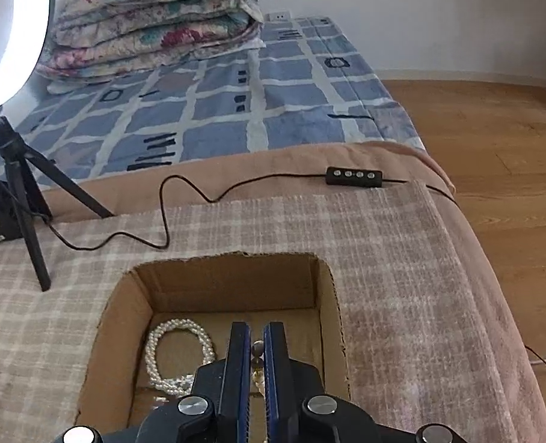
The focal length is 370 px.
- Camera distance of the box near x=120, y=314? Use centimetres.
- The camera is 26.8 centimetres from the box near x=120, y=314.
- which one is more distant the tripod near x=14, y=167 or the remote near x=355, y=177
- That would be the remote.
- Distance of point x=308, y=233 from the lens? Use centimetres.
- Approximately 37.7 centimetres.
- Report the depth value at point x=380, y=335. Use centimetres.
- Close to 27.8 centimetres.
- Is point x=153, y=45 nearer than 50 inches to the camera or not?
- Yes
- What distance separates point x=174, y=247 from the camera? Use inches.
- It's about 15.3 inches away.
